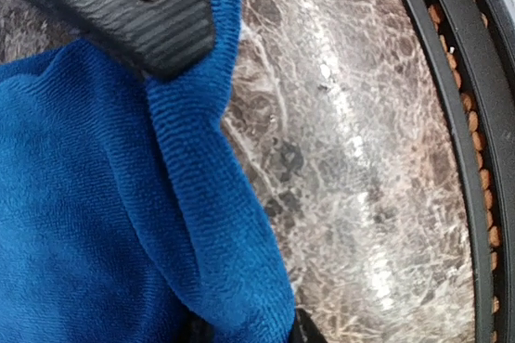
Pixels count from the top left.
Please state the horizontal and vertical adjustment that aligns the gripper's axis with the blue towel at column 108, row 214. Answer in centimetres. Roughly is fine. 5 to the left and 3 up
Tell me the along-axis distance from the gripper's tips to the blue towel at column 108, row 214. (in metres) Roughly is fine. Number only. 0.02
